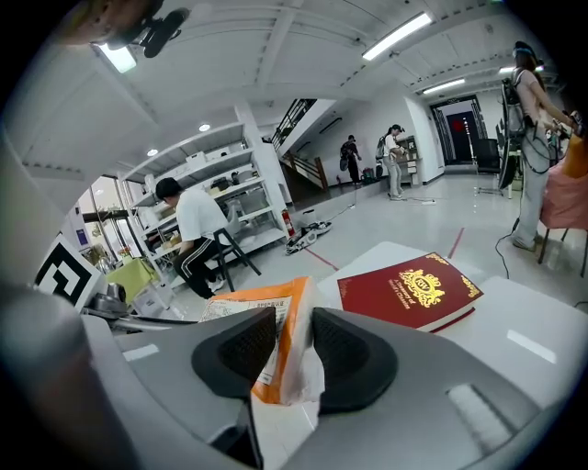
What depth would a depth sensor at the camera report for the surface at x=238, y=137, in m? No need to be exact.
1.8 m.
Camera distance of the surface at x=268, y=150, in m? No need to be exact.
3.7 m.
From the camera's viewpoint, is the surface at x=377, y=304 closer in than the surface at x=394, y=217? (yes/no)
Yes.
